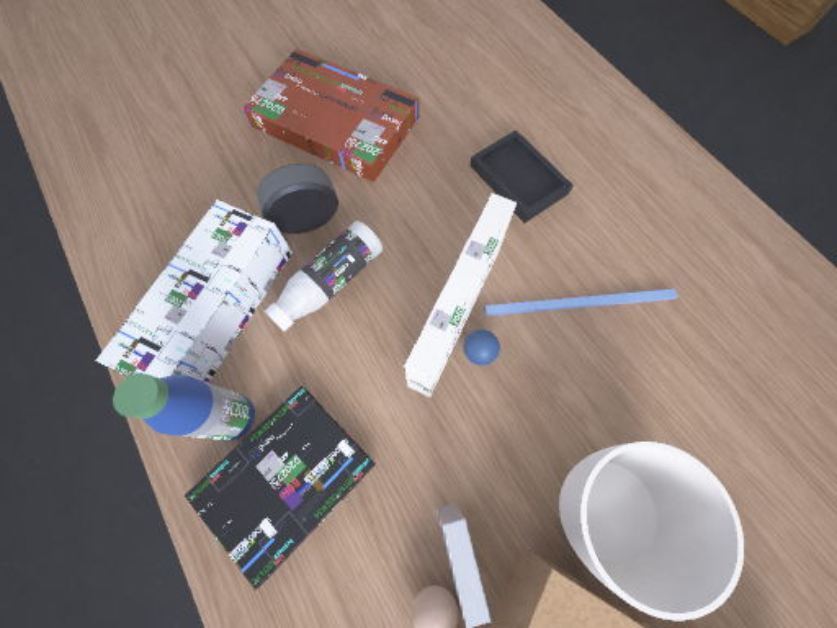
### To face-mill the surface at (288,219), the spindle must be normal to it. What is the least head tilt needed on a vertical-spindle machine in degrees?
90°

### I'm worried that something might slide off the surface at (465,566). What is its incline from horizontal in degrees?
0°

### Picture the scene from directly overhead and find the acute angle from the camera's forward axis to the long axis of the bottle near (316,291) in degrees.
44°

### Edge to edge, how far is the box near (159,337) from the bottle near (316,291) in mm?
23 mm

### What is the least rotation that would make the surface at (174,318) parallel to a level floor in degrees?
0°

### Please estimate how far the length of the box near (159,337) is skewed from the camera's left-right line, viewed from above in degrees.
65°

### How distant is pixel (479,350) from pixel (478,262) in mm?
93 mm

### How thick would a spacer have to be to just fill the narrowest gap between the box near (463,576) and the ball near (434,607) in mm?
6 mm

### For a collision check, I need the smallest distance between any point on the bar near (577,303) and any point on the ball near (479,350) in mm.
26 mm

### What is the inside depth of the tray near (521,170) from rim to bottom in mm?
10 mm

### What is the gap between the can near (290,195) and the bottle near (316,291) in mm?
29 mm

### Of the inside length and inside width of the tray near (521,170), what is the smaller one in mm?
59 mm

